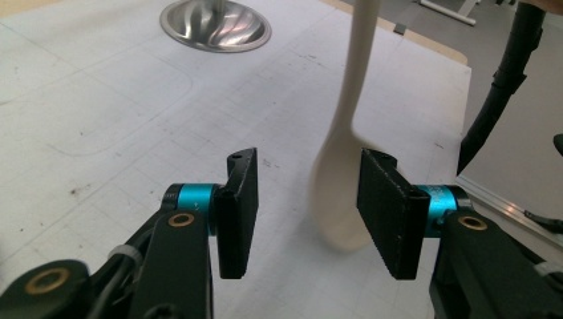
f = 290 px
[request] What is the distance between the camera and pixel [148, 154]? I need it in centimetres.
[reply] 23.9 centimetres from the camera.
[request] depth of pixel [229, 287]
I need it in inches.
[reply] 7.3 inches, roughly.
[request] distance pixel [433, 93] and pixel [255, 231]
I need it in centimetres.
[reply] Approximately 31.5 centimetres.
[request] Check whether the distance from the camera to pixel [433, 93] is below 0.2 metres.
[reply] No
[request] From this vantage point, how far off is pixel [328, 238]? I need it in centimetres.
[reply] Roughly 22.0 centimetres.
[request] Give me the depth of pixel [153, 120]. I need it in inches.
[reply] Somewhere near 10.4 inches.
